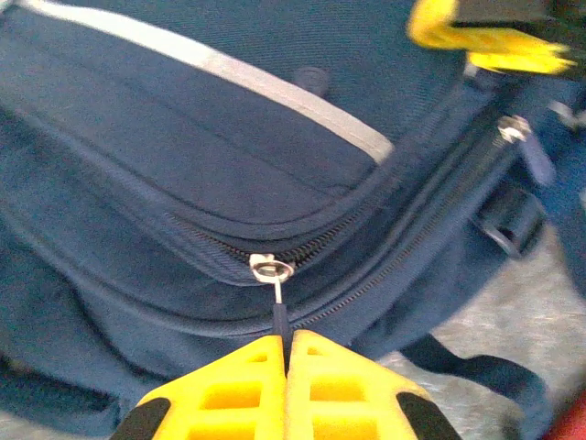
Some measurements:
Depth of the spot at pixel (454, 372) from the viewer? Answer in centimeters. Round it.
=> It's about 22 cm away.
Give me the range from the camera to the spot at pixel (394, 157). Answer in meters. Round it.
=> It's about 0.15 m away.
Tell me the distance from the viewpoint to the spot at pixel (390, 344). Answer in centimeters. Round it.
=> 21 cm, roughly.
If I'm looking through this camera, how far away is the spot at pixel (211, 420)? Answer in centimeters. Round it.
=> Somewhere near 6 cm.
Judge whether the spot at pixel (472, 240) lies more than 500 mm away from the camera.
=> no
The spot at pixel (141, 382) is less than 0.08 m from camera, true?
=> no
